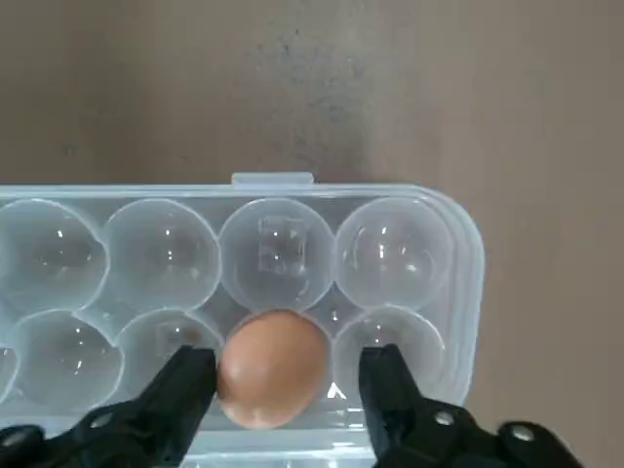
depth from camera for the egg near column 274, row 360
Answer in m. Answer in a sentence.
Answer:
That's 0.147 m.
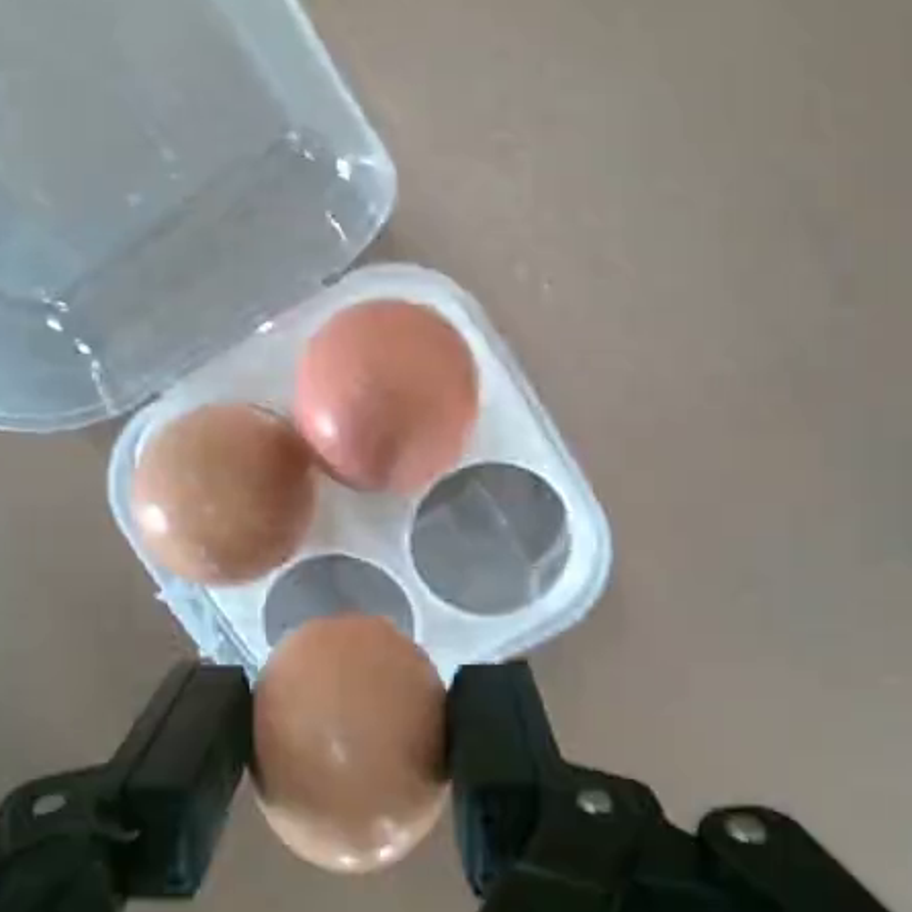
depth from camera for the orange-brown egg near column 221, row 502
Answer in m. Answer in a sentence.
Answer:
That's 0.169 m.
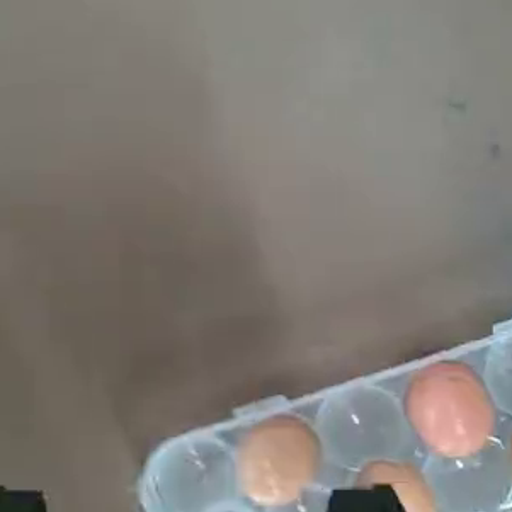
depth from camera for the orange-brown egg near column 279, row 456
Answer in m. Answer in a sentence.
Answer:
That's 0.341 m.
